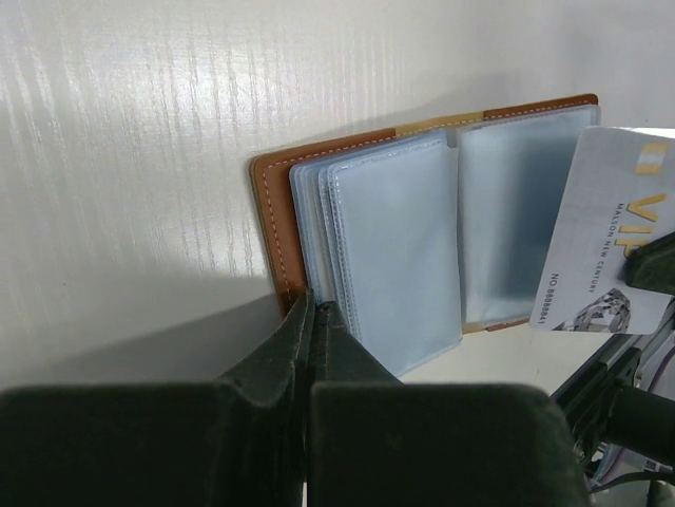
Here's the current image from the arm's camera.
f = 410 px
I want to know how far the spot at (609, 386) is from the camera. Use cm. 42.4 centimeters.
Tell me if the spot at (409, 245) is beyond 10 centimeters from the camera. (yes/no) Yes.
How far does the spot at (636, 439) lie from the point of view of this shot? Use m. 0.403 meters.
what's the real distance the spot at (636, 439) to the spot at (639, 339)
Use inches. 5.7 inches.
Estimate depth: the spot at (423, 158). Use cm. 14.9 centimeters.
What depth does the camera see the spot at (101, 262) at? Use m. 0.108 meters.
